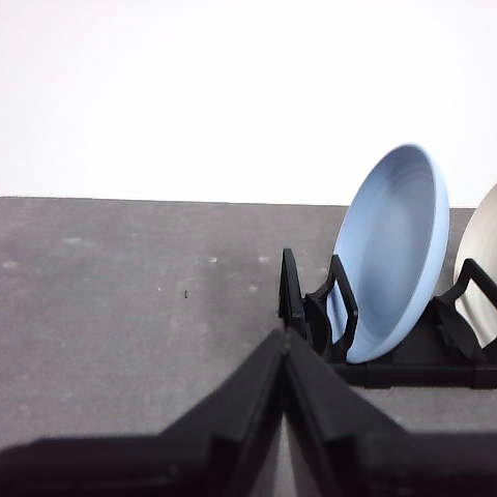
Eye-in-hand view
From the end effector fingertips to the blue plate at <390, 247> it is 35.0cm.
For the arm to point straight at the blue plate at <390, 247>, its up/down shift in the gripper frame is 8.7cm down.
